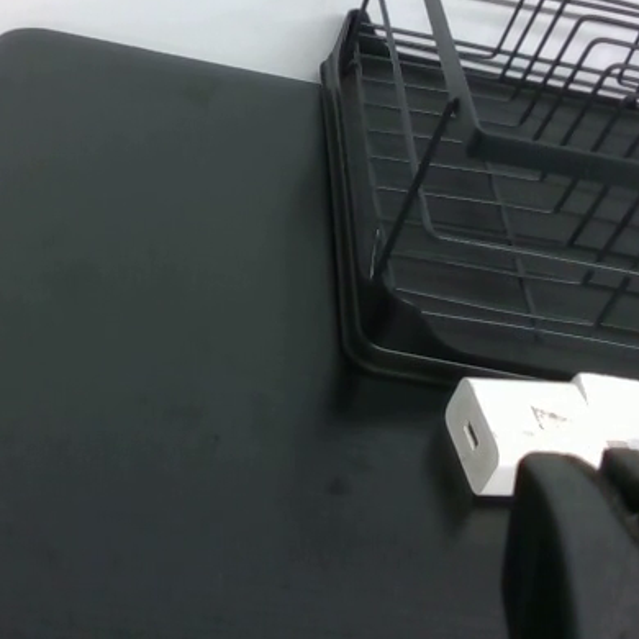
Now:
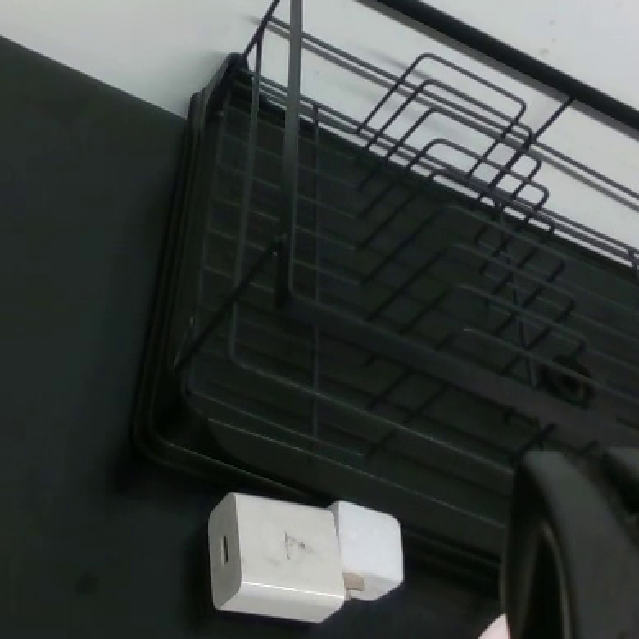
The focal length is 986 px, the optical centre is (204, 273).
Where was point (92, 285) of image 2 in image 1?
[269, 232]
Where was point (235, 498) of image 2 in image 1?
[470, 383]
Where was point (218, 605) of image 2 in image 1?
[478, 490]
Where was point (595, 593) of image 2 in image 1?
on the gripper
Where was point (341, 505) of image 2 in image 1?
[583, 377]
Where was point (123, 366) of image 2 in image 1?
[319, 295]
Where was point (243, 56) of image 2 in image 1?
[362, 10]
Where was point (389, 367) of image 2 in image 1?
[590, 259]
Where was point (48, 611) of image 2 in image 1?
[308, 512]
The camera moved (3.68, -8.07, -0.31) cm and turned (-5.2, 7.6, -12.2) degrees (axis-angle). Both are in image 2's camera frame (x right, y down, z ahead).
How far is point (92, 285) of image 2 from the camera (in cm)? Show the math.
Match in image 1: (269, 232)
Lens distortion: small
With the camera's turn undone = (269, 232) rotated by (5.2, -7.6, 12.2) degrees = (156, 143)
Parallax in y = 143 - 285 = -142 px
Pixels from centre = 143 - 273 = -130 px
Depth = (focal length * move down - pixels from centre * move ahead) / parallax = (986 * (-8.07) - (-130) * (-0.31)) / (-142) = (-7957.02 - 40.3) / (-142) = -7997.32 / (-142) = 56.3 cm
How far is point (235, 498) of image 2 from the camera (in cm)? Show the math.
Match in image 1: (470, 383)
Lens distortion: small
With the camera's turn undone = (470, 383) rotated by (5.2, -7.6, 12.2) degrees = (314, 330)
Parallax in y = 330 - 498 = -168 px
Pixels from centre = 330 - 273 = 57 px
Depth = (focal length * move down - pixels from centre * move ahead) / parallax = (986 * (-8.07) - 57 * (-0.31)) / (-168) = (-7957.02 - (-17.67)) / (-168) = -7939.35 / (-168) = 47.3 cm
